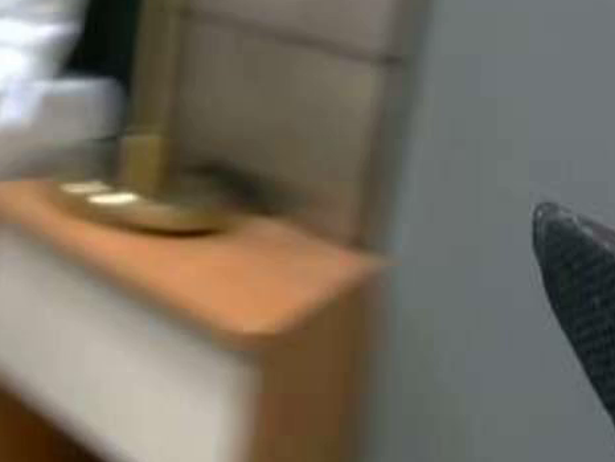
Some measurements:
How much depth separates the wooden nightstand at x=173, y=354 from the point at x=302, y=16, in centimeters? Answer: 24.5 centimeters
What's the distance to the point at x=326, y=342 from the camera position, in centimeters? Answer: 71.7 centimeters
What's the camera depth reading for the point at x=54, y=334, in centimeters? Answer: 69.3 centimeters
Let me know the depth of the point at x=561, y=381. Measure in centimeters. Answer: 75.0 centimeters
